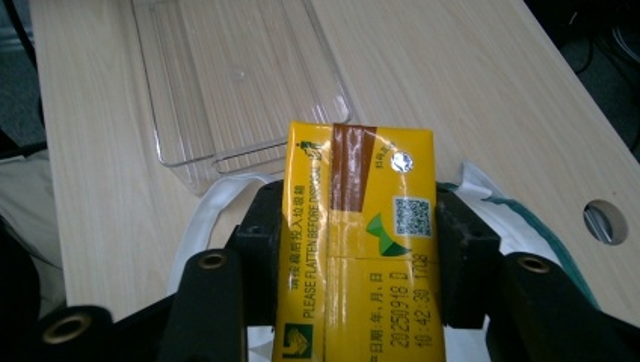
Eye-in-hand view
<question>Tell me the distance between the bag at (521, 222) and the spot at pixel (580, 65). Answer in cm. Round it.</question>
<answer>159</answer>
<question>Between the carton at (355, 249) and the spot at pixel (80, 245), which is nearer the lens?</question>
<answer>carton at (355, 249)</answer>
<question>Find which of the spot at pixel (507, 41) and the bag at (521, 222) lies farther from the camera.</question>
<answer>spot at pixel (507, 41)</answer>
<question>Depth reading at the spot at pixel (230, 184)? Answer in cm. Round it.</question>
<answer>30</answer>
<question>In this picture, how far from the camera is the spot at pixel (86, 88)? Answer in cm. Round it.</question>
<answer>34</answer>
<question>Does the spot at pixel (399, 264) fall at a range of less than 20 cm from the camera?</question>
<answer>Yes</answer>
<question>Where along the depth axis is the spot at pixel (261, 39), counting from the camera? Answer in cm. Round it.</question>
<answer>38</answer>
